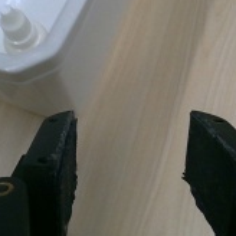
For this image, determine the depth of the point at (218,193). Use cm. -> around 8.3 cm
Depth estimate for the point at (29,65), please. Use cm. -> around 12.0 cm
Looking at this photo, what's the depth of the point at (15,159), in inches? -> around 9.6 in
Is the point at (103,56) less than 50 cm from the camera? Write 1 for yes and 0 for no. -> 1
